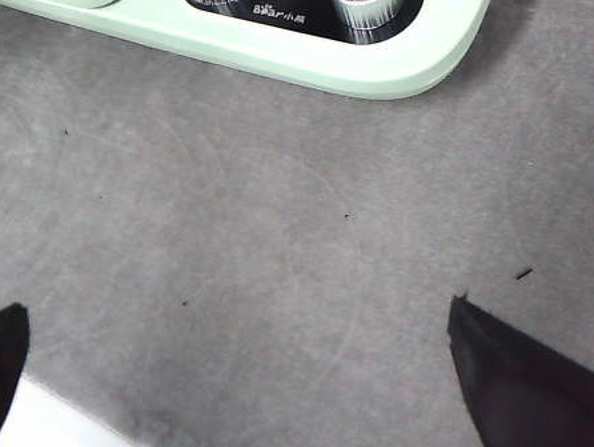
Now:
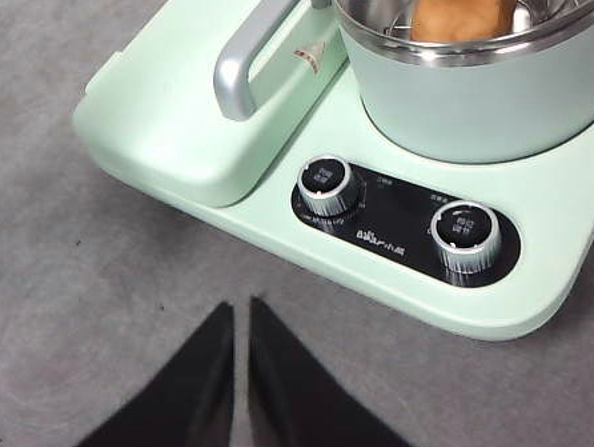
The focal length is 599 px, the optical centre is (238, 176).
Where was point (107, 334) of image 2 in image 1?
[12, 168]
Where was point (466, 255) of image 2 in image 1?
[368, 7]
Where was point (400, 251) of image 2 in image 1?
[300, 19]
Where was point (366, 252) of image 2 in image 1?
[266, 27]
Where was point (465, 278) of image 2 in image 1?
[369, 34]
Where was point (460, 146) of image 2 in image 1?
out of view
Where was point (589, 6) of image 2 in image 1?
out of view
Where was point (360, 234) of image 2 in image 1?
[257, 9]
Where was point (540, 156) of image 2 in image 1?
out of view
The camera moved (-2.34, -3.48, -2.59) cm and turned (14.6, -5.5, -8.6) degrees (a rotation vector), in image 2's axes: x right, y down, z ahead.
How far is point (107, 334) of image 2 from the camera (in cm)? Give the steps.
Same point in image 1: (12, 168)
Lens distortion: small
Without the rotation = (12, 168) rotated by (-14.6, 5.5, 8.6) degrees = (64, 291)
Disparity in x = 64 - 107 = -43 px
Pixels from centre = 64 - 238 = -174 px
Depth = (focal length * move right - pixels from centre * move ahead) / disparity = (599 * (-2.34) - (-174) * (-2.59)) / (-43) = (-1401.66 - 450.66) / (-43) = -1852.32 / (-43) = 43.1 cm
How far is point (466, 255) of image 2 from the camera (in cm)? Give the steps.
Same point in image 1: (368, 7)
Lens distortion: small
Without the rotation = (368, 7) rotated by (-14.6, 5.5, 8.6) degrees = (437, 186)
Disparity in y = 186 - 255 = -69 px
Pixels from centre = 186 - 176 = 10 px
Depth = (focal length * move down - pixels from centre * move ahead) / disparity = (599 * (-3.48) - 10 * (-2.59)) / (-69) = (-2084.52 - (-25.9)) / (-69) = -2058.62 / (-69) = 29.8 cm
